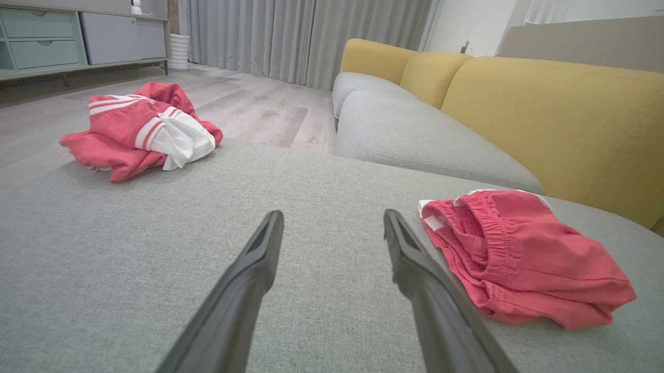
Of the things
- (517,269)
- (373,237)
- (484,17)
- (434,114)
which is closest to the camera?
(517,269)

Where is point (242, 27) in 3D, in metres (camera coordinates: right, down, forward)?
(-1.145, -2.184, 3.180)

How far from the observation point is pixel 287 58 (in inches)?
131.63

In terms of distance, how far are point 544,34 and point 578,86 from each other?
2.650 feet

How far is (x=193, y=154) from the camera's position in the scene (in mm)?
337

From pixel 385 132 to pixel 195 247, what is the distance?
2.087 ft

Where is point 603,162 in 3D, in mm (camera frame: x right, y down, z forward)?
(693, -91, 616)

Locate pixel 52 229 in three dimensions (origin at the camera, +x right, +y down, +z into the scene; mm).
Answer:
(-242, 27, 207)

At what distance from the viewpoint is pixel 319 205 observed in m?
0.295

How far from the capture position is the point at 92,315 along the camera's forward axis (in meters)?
0.159

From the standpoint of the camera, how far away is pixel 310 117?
2.076 m

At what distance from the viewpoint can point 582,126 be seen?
67.0cm

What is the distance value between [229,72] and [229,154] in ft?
11.353

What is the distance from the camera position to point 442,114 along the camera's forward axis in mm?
1253

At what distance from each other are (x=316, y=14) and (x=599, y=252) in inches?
146.88

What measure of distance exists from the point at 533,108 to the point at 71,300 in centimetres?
118.1

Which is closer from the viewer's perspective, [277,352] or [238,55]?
[277,352]

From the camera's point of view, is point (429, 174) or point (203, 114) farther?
point (203, 114)

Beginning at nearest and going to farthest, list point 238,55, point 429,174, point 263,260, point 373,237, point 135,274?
point 263,260 → point 135,274 → point 373,237 → point 429,174 → point 238,55

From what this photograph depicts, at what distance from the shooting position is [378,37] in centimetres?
320.2

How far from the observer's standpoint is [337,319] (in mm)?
185

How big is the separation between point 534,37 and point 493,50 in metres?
0.366
